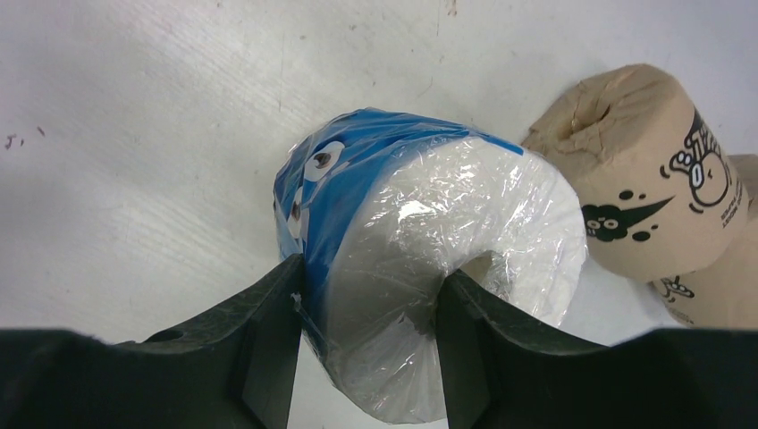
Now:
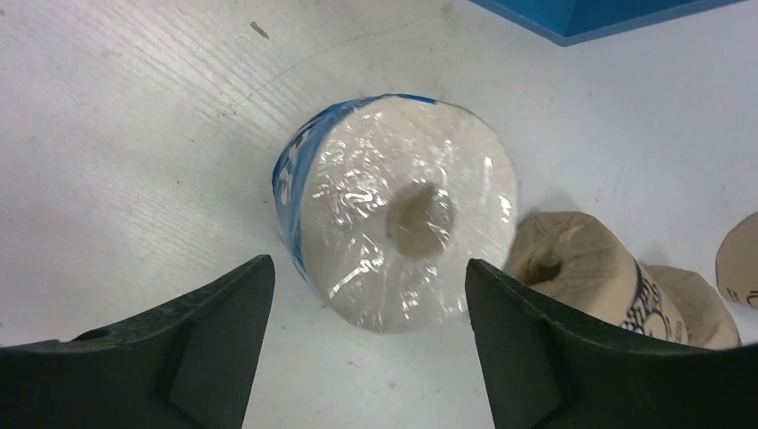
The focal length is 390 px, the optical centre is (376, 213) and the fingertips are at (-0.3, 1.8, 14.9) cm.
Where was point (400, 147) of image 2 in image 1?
out of view
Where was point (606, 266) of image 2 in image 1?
[661, 92]
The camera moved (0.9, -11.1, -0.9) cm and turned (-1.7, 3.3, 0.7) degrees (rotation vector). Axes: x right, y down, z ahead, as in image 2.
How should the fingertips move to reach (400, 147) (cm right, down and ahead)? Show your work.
In image 1: out of view, so can't triangulate
Depth by eye ≈ 16.2 cm
Right of the camera = (x − centre x) × depth ÷ focal length = (400 − 376) × 16.2 ÷ 390 = 1.0 cm
Down from the camera = (y − centre y) × depth ÷ focal length = (147 − 213) × 16.2 ÷ 390 = -2.7 cm
Offset = (right, down, depth) − fingertips = (1.0, -2.7, 16.2) − (-0.3, 1.8, 14.9) = (1.3, -4.5, 1.3) cm
If I closed now, would that point be between the fingertips? no
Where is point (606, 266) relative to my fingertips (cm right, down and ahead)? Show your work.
In image 1: (661, 92)
Lens distortion: small
Corrected for the turn = (661, 92) rotated by (1.7, -3.3, -0.7) degrees = (629, 81)
Disparity in y = 81 − 266 = -185 px
Pixels from centre = 81 − 213 = -132 px
Depth = (focal length × move down − pixels from centre × move ahead) ÷ disparity = (390 × (-11.1) − (-132) × (-0.9)) ÷ (-185) = (-4329 − 118.8) ÷ (-185) = -4447.8 ÷ (-185) = 24.0 cm
Right of the camera ≈ 14.3 cm
Down from the camera ≈ 3.3 cm
Offset = (right, down, depth) − fingertips = (14.3, 3.3, 24.0) − (-0.3, 1.8, 14.9) = (14.6, 1.5, 9.1) cm
If I closed now, would that point be between the fingertips? no
